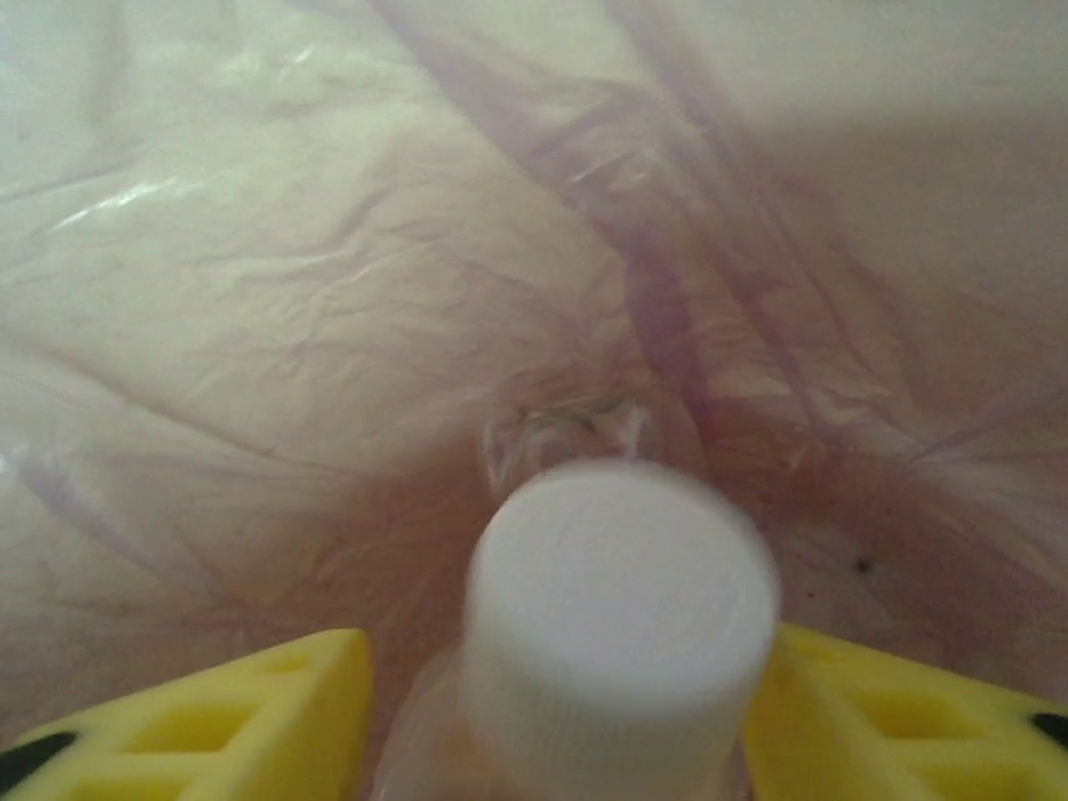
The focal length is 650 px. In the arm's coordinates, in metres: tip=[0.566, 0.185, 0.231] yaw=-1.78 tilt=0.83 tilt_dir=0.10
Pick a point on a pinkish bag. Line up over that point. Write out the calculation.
Pinkish bag: pixel (336, 251)
Going straight down, the gripper lands at: (550, 656)
Offset right in the image ≈ -0.035 m
Offset up in the image ≈ 0.068 m
Image right, in the arm's axes = (cos(yaw), sin(yaw)) = (cos(-1.78), sin(-1.78)) = (-0.208, -0.978)
Image up, in the arm's axes = (-sin(yaw), cos(yaw)) = (0.978, -0.208)
Move = offset right * image right + offset up * image up = -0.035 * (-0.208, -0.978) + 0.068 * (0.978, -0.208) = (0.074, 0.020) m
Target = tip + move = (0.566, 0.185) + (0.074, 0.020) = (0.640, 0.205) m
Length of the move = sqrt(0.074^2 + 0.020^2) = 0.077 m
Lined up already (within 0.02 m)? 0.077 >= 0.02, so no
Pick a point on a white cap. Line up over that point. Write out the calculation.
White cap: pixel (621, 601)
Going straight down, the gripper lands at: (550, 656)
Offset right in the image ≈ 0.015 m
Offset up in the image ≈ 0.006 m
Image right, in the arm's axes = (cos(yaw), sin(yaw)) = (cos(-1.78), sin(-1.78)) = (-0.208, -0.978)
Image up, in the arm's axes = (-sin(yaw), cos(yaw)) = (0.978, -0.208)
Move = offset right * image right + offset up * image up = 0.015 * (-0.208, -0.978) + 0.006 * (0.978, -0.208) = (0.003, -0.016) m
Target = tip + move = (0.566, 0.185) + (0.003, -0.016) = (0.569, 0.169) m
Length of the move = sqrt(0.003^2 + (-0.016)^2) = 0.016 m
Lined up already (within 0.02 m)? 0.016 < 0.02, so yes
